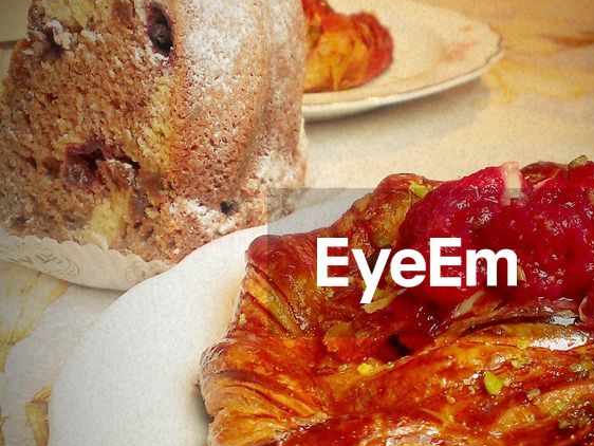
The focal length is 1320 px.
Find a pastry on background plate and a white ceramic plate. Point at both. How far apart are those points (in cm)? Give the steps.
Pastry on background plate: at (342, 45), depth: about 83.2 cm
White ceramic plate: at (413, 55), depth: about 90.6 cm
Offset in the image plane: about 4.6 cm
Depth offset = 90.6 - 83.2 = 7.4 cm
Straight-line distance = sqrt(offset in the image plane^2 + depth offset^2) = sqrt(4.6^2 + 7.4^2) = 8.7 cm
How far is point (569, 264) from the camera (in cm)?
53.0
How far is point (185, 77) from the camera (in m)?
0.601
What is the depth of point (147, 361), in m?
0.531
